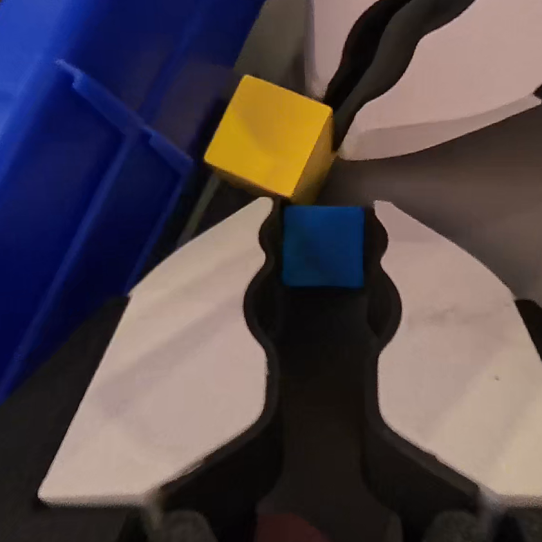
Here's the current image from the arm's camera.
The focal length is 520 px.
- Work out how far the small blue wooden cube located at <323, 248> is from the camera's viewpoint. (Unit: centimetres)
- 12.4 centimetres
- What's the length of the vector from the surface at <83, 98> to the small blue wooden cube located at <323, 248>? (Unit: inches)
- 2.4 inches
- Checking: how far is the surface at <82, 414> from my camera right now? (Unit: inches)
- 3.0 inches
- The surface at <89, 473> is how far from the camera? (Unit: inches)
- 2.7 inches
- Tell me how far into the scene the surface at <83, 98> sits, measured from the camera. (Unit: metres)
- 0.090 metres
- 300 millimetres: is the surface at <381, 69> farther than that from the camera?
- Nope
